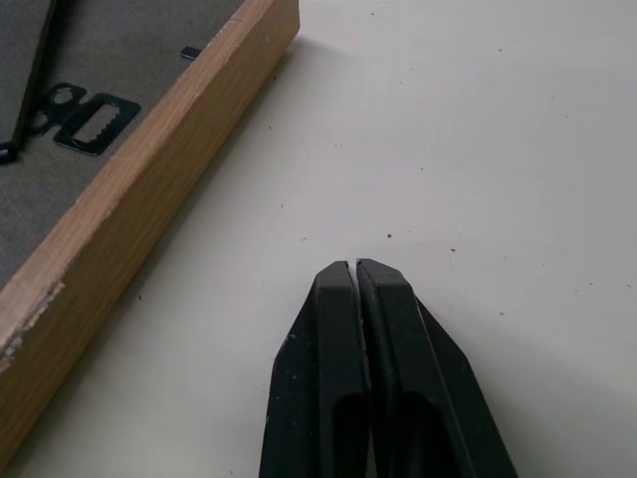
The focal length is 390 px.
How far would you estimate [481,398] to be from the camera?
61 millimetres

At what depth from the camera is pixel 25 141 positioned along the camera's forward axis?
0.112m

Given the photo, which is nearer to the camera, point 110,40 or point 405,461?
point 405,461

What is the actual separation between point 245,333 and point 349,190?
53 millimetres

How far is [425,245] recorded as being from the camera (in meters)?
0.110

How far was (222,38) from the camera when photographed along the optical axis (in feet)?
0.375

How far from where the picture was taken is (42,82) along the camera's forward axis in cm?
12.4

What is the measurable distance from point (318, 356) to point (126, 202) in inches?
2.24

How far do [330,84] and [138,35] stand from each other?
0.070 m

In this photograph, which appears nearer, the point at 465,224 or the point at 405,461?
the point at 405,461

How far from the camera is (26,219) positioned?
10.1cm

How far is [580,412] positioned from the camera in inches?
3.44

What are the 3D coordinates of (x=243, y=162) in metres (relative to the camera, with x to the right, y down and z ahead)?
(-0.022, -0.024, 0.124)

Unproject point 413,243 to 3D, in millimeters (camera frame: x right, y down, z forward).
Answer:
(28, 1, 111)

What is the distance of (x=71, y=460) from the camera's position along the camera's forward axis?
83mm

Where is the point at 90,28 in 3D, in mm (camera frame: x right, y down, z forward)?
(-81, -76, 140)

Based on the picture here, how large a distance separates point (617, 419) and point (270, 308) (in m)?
0.083

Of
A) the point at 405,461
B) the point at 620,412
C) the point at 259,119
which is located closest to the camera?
the point at 405,461

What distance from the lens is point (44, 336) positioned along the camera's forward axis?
0.078 metres

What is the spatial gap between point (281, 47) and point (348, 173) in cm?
5.3

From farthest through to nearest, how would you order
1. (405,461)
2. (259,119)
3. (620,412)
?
(259,119) > (620,412) > (405,461)

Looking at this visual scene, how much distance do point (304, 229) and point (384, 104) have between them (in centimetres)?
5.8

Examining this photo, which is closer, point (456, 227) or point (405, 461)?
point (405, 461)
